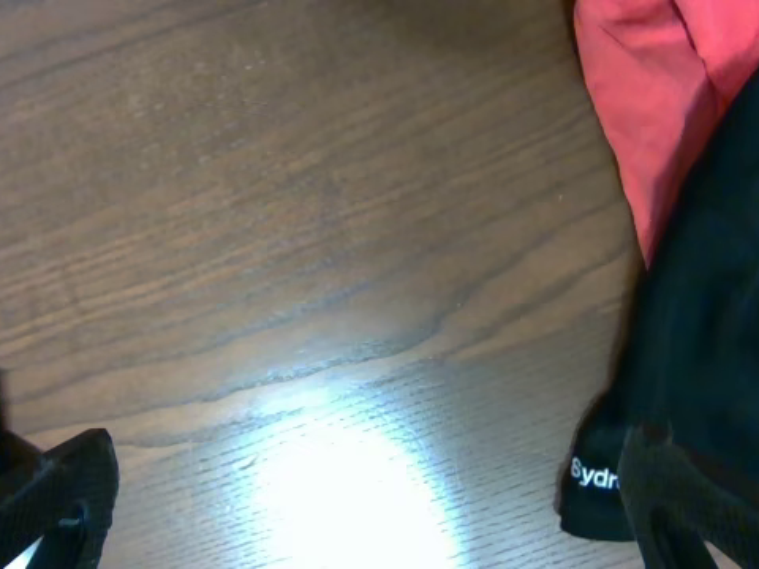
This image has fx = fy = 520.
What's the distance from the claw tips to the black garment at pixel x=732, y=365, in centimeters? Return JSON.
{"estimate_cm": 21.8}
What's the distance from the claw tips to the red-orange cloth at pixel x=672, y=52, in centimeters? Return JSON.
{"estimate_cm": 23.0}
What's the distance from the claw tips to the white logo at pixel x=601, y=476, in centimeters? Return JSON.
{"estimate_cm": 20.4}
